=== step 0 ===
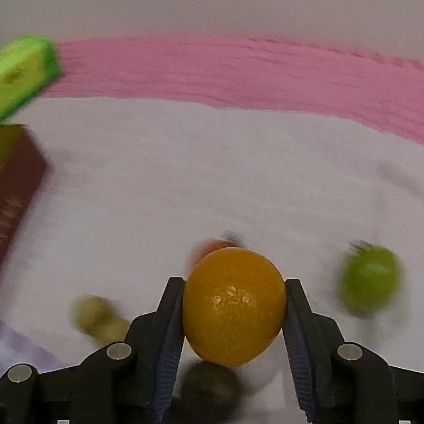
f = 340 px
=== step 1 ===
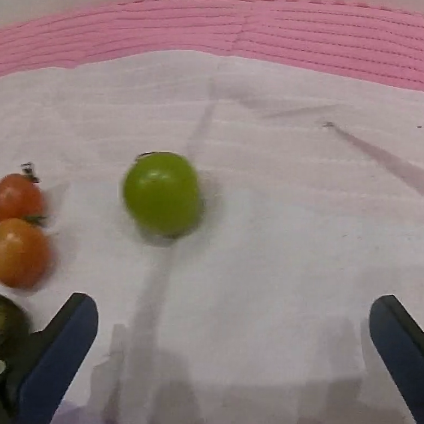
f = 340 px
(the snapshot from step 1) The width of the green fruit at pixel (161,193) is 35 millimeters.
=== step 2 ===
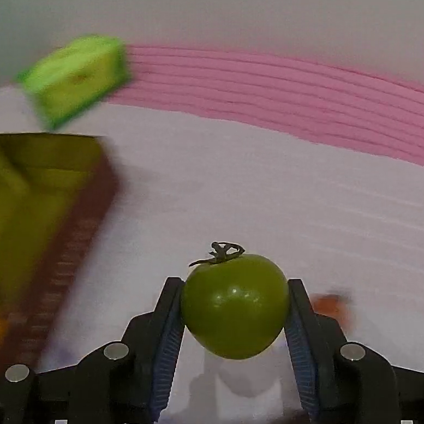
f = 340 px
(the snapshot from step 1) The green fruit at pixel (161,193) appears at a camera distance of 138 millimeters.
